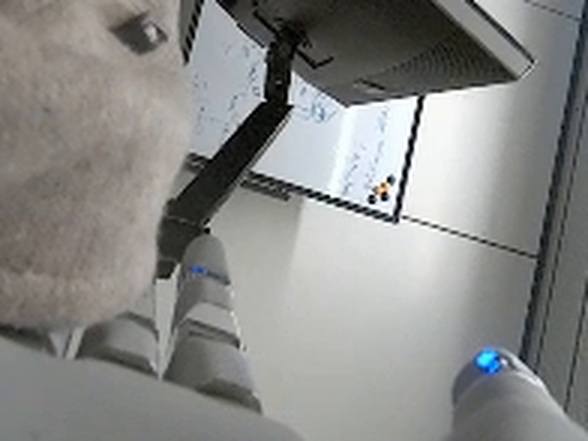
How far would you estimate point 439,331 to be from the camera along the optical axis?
244.1 centimetres

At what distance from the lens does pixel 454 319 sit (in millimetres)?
2459

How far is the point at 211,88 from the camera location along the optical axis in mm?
2061

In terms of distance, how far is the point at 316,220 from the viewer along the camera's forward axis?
231.2cm

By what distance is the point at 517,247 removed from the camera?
8.352 feet

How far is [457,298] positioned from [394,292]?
0.25 metres

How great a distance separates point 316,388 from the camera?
2.33m

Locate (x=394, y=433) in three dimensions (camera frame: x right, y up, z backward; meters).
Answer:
(0.345, -0.694, -2.404)

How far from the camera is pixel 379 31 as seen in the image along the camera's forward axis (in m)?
0.76

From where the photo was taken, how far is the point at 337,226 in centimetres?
233.4

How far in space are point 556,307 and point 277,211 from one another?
1.01 meters

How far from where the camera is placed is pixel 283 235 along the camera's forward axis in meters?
2.28

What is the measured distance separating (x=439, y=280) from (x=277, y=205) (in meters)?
0.65

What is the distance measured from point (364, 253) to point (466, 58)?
1683 millimetres

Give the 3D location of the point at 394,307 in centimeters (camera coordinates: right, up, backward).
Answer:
(34.7, -28.3, -239.5)

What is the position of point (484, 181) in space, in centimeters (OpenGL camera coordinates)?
(69.2, 13.5, -250.6)
